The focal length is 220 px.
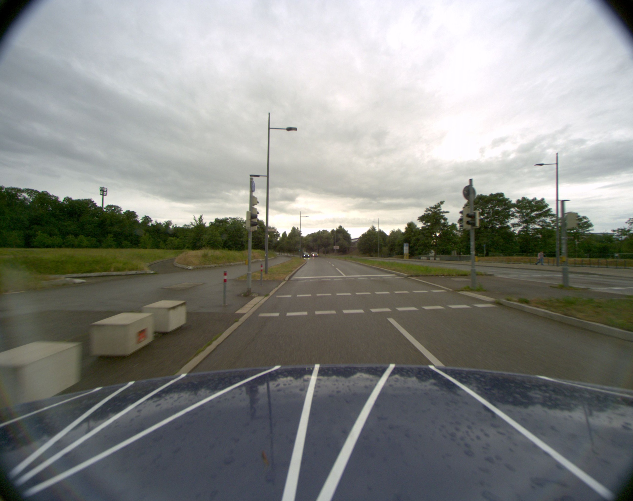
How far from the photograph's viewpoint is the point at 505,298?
7.91 metres

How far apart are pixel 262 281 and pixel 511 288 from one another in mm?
11659

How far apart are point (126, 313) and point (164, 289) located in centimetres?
366

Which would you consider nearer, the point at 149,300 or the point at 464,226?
the point at 149,300

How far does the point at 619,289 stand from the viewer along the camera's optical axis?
9493 mm

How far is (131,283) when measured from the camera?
10.2m

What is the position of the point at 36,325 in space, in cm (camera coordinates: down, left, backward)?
(155, 603, -476)

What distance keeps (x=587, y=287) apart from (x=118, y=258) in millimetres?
25520

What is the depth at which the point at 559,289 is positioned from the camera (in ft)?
32.6

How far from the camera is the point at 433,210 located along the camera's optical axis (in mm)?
44606

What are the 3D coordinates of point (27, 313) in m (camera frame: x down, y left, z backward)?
(1.50, 7.19, -5.50)

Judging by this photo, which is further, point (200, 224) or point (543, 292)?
point (200, 224)

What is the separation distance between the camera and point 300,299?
774cm

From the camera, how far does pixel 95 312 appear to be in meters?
5.74

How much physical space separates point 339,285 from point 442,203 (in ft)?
131

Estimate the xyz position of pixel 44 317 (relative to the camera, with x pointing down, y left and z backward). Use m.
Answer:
(1.52, 6.49, -5.27)

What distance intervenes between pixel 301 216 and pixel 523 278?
39.5 m

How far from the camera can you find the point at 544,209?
40038 mm

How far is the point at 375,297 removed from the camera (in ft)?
27.3

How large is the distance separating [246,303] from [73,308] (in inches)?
176

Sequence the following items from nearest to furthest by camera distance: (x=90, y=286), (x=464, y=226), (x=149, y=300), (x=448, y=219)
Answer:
(x=149, y=300) → (x=464, y=226) → (x=90, y=286) → (x=448, y=219)

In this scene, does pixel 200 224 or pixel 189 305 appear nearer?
pixel 189 305

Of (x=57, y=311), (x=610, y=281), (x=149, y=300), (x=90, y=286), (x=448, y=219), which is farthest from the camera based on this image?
(x=448, y=219)
